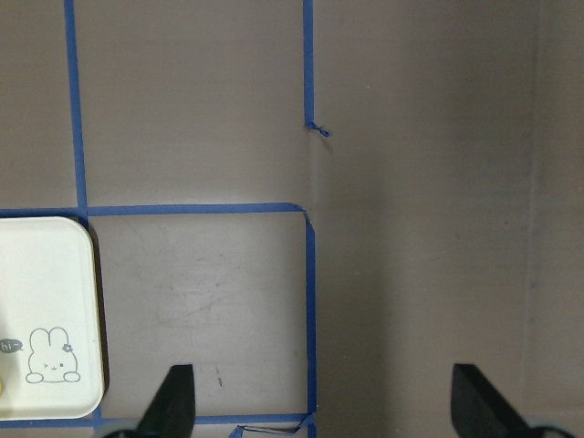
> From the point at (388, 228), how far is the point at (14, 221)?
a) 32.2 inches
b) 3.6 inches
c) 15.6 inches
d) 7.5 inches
c
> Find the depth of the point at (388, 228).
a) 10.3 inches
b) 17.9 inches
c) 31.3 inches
b
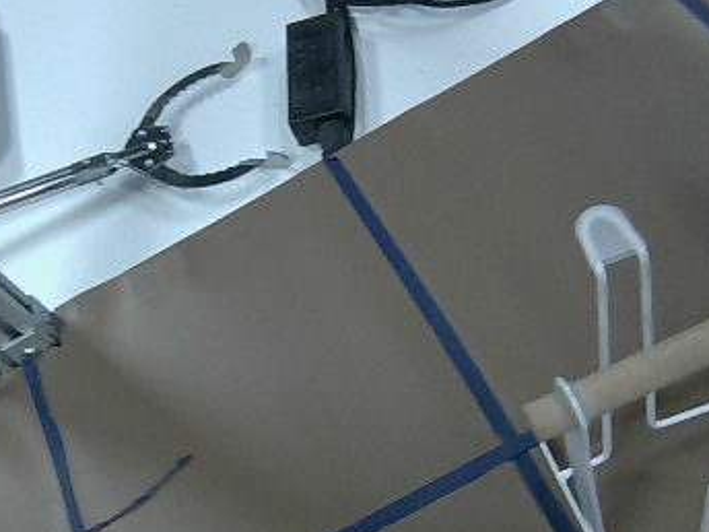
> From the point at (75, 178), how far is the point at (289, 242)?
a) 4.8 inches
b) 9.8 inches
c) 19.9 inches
b
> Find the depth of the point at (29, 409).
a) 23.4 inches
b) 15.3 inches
a
